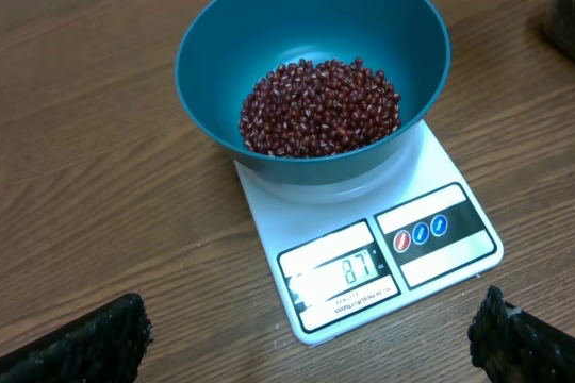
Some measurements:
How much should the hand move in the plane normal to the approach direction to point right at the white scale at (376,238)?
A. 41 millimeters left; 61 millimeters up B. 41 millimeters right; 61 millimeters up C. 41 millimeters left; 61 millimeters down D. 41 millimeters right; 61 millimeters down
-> D
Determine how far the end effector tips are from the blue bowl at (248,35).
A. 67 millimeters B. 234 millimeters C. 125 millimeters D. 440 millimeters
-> B
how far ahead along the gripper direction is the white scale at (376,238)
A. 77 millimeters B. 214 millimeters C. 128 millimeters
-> C
